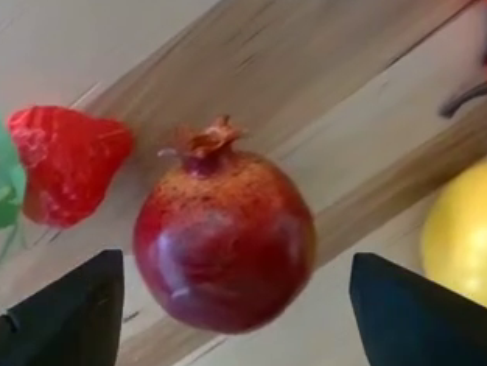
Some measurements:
The direction the red strawberry seen at 72,145 must move sideways to be horizontally centred in the image is right.
Toward the pomegranate, the red strawberry seen at 72,145 must move in the image in this vertical direction: down.
To reach the red strawberry seen at 72,145, the pomegranate would have to move horizontally in the image, toward the left.
